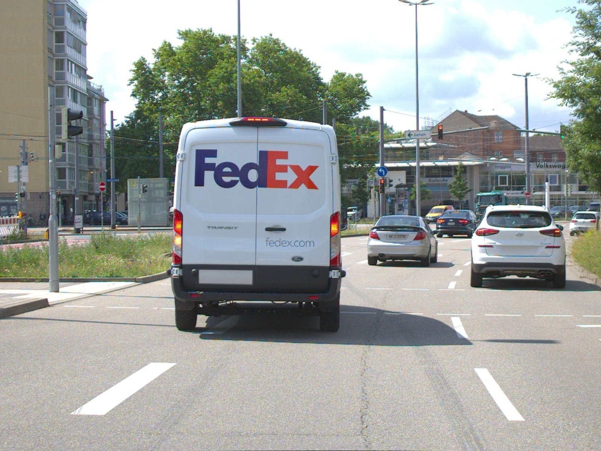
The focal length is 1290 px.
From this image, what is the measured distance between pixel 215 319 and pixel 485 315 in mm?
5025

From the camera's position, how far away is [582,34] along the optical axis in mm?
30236

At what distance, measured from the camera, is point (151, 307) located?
19262mm

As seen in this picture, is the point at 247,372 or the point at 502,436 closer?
the point at 502,436

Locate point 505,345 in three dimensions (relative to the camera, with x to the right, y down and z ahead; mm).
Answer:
(2320, 1351, 14549)

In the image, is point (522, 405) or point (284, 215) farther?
point (284, 215)

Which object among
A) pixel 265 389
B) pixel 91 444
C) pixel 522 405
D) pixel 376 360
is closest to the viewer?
pixel 91 444

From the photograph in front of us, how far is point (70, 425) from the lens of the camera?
354 inches

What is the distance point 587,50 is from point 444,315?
43.9 feet

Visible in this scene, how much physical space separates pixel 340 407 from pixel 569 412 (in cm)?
173

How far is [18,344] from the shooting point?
46.0 feet

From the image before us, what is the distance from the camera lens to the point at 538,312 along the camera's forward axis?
64.0 ft

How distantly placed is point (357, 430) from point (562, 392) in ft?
8.48

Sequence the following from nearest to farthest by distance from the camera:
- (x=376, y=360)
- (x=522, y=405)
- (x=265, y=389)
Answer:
(x=522, y=405), (x=265, y=389), (x=376, y=360)

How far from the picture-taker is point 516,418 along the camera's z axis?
31.1ft

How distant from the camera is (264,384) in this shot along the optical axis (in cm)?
1107

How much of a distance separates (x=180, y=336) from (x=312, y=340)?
1.56 meters

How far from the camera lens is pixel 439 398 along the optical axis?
10483mm

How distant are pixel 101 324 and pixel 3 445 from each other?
8.26 metres

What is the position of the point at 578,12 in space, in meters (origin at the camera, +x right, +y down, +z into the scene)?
(6.61, -5.01, 30.51)

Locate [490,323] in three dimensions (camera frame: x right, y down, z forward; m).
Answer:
(2.57, 1.31, 17.37)

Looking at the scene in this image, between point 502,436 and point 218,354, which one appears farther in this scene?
point 218,354

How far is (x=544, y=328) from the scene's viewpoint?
16.7 m
